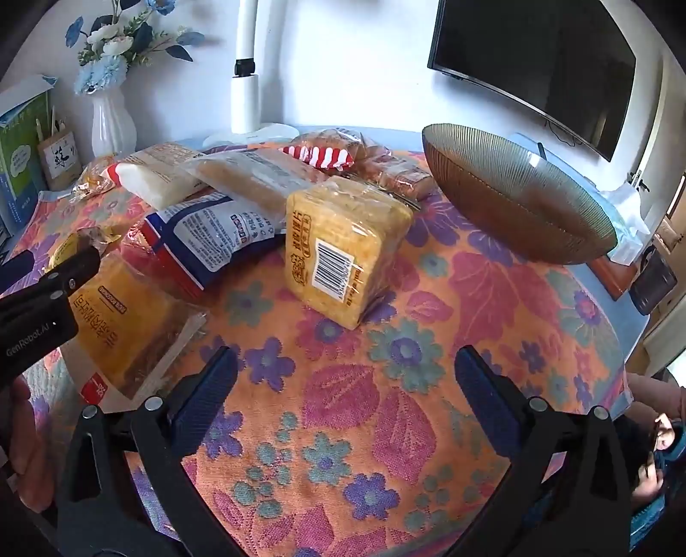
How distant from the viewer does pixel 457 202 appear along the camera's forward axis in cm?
22.8

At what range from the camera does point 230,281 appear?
0.178 meters

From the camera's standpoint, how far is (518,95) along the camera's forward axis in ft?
1.225

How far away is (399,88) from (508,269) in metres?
0.445

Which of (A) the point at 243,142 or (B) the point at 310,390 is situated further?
(A) the point at 243,142

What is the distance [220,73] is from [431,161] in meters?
0.411

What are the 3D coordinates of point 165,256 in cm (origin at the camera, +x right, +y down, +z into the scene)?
(-11.8, -1.2, 14.8)

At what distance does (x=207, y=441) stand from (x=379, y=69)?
0.592 meters

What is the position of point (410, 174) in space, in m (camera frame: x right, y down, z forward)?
(0.071, -0.106, 0.258)

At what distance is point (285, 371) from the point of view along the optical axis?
14.0 centimetres

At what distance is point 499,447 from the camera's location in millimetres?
61

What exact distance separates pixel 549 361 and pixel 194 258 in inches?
10.55

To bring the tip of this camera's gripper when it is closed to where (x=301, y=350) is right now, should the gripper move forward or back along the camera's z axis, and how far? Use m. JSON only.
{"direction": "forward", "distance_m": 0.021}

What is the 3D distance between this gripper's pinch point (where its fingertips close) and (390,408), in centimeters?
4.4

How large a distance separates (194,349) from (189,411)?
0.085 meters

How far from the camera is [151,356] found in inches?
4.49

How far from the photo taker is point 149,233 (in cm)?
15.5

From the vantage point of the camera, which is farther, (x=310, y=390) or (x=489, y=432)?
(x=310, y=390)

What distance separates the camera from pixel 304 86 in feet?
1.327

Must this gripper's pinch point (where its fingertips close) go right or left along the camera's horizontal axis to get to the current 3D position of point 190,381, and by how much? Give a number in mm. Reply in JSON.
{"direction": "left", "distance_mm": 53}

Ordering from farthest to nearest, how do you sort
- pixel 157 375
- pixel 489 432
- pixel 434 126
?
pixel 434 126
pixel 157 375
pixel 489 432

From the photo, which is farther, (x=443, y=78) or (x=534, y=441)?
(x=443, y=78)

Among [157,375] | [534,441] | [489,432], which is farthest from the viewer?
[157,375]

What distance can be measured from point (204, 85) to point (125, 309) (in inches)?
17.51

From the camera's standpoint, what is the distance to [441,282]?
0.653 ft

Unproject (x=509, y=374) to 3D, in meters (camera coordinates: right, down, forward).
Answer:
(0.114, 0.068, 0.147)

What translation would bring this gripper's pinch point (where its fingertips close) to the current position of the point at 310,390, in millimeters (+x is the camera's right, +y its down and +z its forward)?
(-19, 26, 5)
